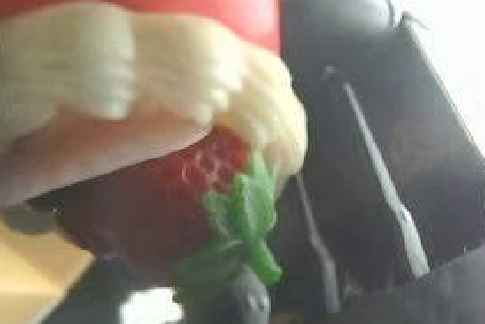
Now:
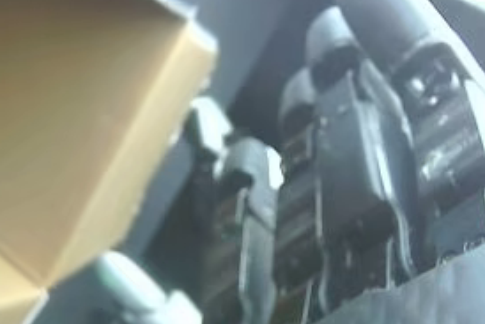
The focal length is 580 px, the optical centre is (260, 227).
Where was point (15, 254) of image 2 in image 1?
[43, 262]
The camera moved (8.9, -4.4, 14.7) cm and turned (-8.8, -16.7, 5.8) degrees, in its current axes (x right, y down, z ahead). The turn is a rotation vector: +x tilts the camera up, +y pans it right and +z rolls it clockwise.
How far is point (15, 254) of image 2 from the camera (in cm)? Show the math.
In image 1: (43, 262)
Lens distortion: small
Without the rotation = (43, 262) rotated by (8.8, 16.7, -5.8) degrees = (221, 185)
Parallax in x = 221 - 15 = 206 px
Pixels from centre = 221 - 260 = -39 px
Depth = (focal length · move right - pixels from centre · move ahead) / parallax = (580 · 8.9 - (-39) · 14.7) / 206 = (5162 - (-573.3)) / 206 = 5735.3 / 206 = 27.8 cm
